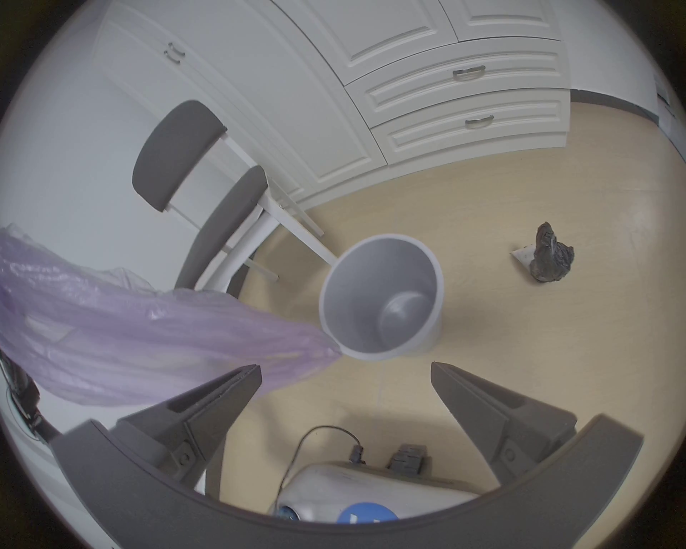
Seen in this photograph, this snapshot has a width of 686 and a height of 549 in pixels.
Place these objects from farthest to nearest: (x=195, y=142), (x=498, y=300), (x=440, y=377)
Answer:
1. (x=195, y=142)
2. (x=498, y=300)
3. (x=440, y=377)

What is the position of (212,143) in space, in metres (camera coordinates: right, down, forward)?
(-0.436, -0.436, 0.454)

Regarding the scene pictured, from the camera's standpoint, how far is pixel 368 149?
670mm

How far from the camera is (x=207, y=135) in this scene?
420mm

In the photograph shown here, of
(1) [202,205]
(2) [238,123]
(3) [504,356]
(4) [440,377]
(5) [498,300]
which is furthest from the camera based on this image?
(1) [202,205]

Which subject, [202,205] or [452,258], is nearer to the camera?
[452,258]

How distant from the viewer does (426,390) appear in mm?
377

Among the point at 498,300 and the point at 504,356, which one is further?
the point at 498,300

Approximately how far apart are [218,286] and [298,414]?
477 mm

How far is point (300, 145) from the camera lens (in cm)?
69.4

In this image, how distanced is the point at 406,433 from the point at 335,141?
99.5cm

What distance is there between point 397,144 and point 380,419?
0.923 meters

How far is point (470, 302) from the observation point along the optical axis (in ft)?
1.348

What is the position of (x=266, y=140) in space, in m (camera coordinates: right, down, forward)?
(-0.343, -0.599, 0.678)

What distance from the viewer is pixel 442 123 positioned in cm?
49.6

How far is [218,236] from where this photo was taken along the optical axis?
1.064 feet

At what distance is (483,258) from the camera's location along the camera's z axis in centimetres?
43.4

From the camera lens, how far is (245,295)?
1.057 metres

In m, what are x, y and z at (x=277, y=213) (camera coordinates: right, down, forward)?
(-0.139, -0.128, 0.366)

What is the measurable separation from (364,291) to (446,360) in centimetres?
26.4

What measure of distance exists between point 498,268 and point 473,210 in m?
0.223

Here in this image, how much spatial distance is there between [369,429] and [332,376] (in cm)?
18.9

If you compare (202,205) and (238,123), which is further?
(202,205)
